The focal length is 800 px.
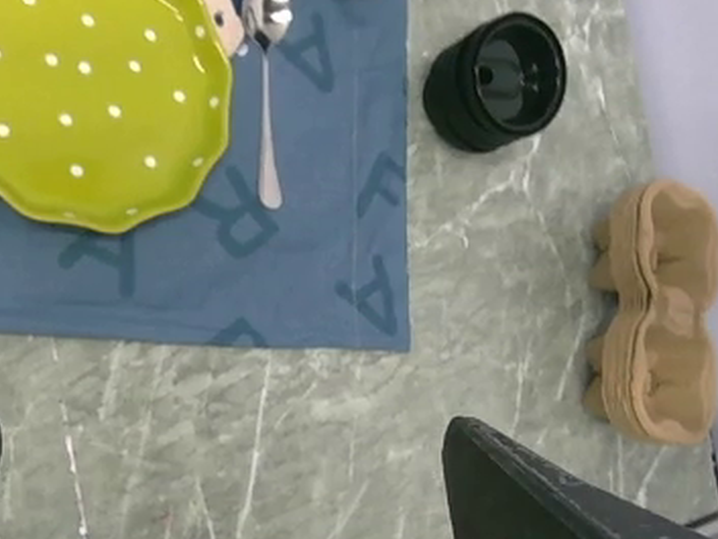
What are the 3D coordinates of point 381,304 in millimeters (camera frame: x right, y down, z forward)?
(15, 26, 590)

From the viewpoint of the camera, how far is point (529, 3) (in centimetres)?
74.9

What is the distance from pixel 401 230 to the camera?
0.613 metres

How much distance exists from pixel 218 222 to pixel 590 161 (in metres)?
0.386

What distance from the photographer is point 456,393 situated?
0.621 m

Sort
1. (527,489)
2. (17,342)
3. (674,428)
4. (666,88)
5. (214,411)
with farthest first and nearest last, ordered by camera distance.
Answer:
(666,88)
(674,428)
(214,411)
(17,342)
(527,489)

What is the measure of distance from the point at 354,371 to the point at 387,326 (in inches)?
1.71

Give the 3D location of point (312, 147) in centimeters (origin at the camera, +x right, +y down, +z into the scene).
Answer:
(-3.5, -8.6, 57.8)

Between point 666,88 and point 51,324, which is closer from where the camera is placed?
point 51,324

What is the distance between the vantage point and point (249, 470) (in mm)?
508

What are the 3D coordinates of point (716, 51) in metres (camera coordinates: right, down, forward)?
(0.326, -0.198, 0.799)

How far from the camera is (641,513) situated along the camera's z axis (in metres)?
0.101

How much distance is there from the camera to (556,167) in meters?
0.731

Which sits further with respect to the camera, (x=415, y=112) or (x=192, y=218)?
(x=415, y=112)

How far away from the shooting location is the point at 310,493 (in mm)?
531

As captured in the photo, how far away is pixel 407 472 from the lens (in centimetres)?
58.2

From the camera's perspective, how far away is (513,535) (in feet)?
0.369

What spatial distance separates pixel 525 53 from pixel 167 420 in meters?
0.390

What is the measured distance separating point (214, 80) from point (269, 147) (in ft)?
0.198

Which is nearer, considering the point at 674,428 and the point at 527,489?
the point at 527,489

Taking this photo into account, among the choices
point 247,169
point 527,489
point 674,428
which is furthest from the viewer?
point 674,428

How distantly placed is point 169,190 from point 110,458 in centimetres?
17.1

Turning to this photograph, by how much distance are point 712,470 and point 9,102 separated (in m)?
0.703
